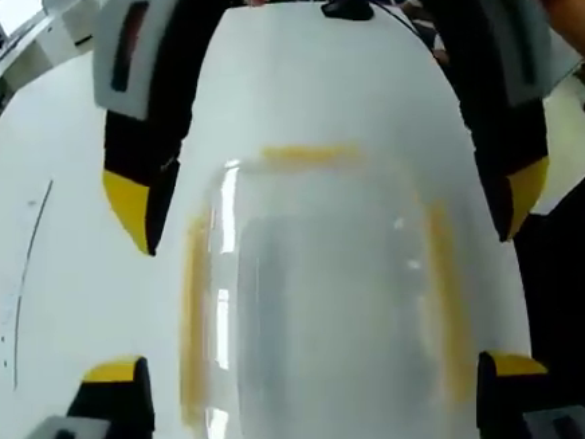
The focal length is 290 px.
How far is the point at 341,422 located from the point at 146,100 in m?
0.222

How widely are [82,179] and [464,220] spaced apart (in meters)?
0.447

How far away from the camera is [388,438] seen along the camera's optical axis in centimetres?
15.7

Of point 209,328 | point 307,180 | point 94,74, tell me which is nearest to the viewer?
point 94,74

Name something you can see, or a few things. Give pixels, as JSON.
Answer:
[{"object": "white table", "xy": [36, 310]}]

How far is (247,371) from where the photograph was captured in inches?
7.50

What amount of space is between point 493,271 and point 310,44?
392 mm

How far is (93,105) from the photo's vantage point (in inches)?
14.66

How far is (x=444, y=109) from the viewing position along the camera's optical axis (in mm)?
299

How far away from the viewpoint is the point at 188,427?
6.68 inches

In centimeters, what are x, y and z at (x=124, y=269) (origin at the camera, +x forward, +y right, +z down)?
(23.5, -16.3, 4.6)

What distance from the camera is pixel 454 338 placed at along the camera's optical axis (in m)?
0.186

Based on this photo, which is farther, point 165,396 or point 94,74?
point 165,396

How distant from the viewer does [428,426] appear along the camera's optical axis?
0.513 ft

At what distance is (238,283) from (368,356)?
0.117 m

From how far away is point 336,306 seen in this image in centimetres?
20.9

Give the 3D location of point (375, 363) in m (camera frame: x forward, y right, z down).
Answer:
(0.186, 0.061, 0.107)

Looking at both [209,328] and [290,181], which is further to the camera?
[290,181]
